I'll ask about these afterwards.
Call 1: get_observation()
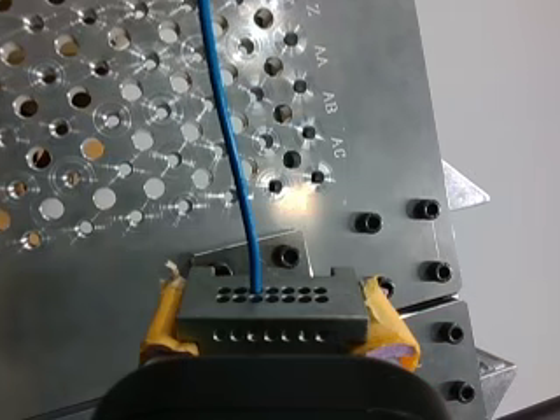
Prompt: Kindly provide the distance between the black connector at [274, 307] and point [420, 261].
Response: 15.0 cm

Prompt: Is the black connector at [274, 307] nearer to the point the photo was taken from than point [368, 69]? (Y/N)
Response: Y

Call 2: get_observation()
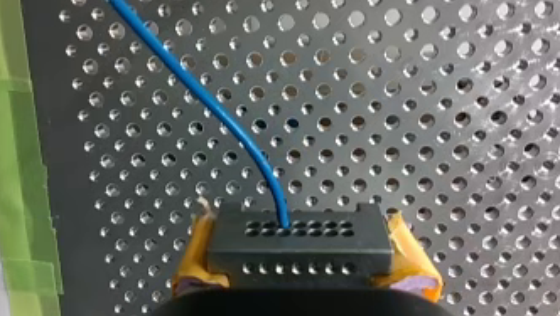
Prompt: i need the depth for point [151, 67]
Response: 30.8 cm

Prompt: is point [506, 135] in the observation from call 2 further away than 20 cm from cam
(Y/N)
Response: Y

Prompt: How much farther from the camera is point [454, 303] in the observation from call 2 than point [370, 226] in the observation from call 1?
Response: 9.5 cm

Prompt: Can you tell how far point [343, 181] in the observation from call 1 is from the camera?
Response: 23.7 cm

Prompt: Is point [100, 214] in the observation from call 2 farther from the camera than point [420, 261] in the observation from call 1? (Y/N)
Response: Y

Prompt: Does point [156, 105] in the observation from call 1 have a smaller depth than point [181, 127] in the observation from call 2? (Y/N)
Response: Y

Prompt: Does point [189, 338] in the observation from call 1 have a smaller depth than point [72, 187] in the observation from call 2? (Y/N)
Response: Y

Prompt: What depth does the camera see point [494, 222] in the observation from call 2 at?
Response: 31.4 cm

